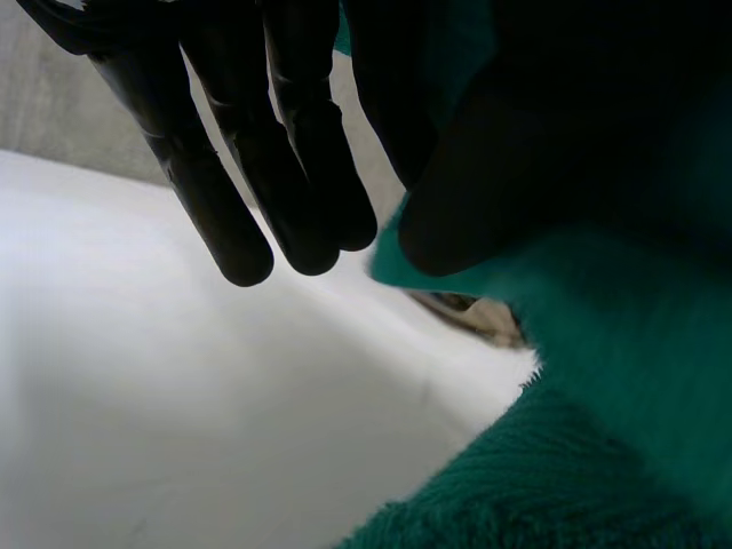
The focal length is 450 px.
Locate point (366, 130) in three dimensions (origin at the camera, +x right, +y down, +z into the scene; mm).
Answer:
(-1, -270, 821)

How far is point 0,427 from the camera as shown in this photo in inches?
8.03

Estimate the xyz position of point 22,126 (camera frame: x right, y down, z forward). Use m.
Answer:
(-0.410, -0.181, 0.529)

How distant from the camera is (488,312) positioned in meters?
0.541

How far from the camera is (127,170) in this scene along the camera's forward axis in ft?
2.026

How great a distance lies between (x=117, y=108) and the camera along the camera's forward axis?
22.81 inches

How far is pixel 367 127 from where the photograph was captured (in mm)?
819

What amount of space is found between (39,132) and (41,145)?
0.016 metres

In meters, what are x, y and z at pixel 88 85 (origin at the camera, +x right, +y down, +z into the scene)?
(-0.345, -0.240, 0.551)

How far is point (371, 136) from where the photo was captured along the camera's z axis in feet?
2.735

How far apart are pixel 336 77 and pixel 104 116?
1.160ft

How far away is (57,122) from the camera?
0.549 m

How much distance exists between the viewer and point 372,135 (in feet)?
2.730

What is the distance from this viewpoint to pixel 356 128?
806mm
